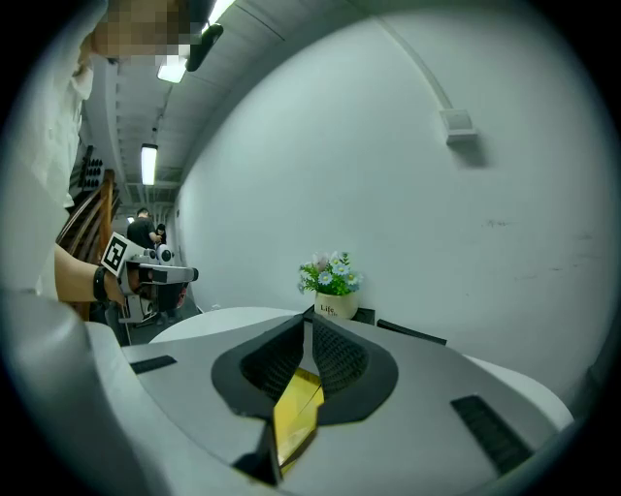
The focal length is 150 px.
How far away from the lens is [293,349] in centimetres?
8.7

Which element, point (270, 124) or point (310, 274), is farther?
point (270, 124)

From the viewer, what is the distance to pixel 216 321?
1.676 feet

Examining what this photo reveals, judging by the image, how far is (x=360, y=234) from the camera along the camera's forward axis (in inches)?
17.30

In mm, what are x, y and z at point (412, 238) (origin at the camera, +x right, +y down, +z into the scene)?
(282, -16, 353)

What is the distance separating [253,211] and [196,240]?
4.066 ft

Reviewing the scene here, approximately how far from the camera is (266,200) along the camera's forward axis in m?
0.675

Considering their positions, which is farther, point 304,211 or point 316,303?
point 304,211

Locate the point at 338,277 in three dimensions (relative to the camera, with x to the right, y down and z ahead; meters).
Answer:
(0.068, 0.079, 0.346)

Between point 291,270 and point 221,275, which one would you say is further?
point 221,275

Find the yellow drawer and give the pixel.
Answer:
(294, 408)

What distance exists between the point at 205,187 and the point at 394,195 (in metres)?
1.551

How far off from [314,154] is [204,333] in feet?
2.555

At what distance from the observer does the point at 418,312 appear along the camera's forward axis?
351mm

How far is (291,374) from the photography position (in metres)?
0.080

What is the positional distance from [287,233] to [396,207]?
420 millimetres

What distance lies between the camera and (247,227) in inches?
31.01

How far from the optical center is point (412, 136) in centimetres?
30.8
